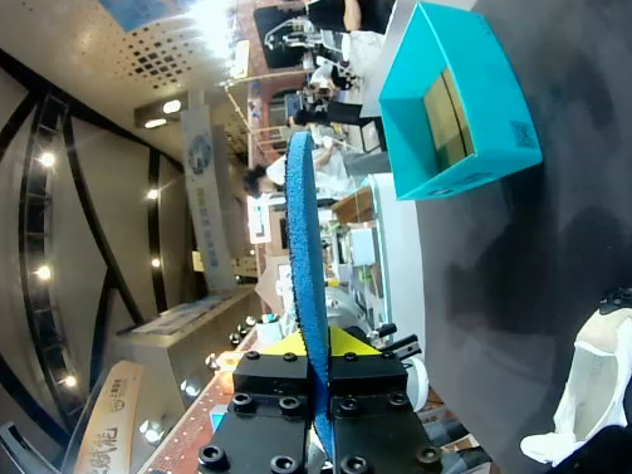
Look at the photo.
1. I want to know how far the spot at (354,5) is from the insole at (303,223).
165.6 cm.
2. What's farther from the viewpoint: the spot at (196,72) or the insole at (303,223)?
The spot at (196,72).
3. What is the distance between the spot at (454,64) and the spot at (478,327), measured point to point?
54.3 cm.
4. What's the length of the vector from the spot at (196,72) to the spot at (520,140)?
657.1 cm.
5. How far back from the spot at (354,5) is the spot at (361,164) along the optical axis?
75.5 cm.
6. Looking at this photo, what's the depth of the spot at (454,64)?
27.5 cm.
